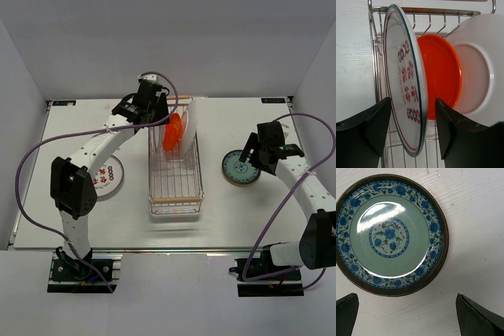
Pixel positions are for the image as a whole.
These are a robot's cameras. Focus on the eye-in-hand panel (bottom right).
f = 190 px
Quick sanity check: is the teal patterned plate at (x=389, y=233) closer than 11 inches to the end effector tips? Answer yes or no.
Answer:
Yes.
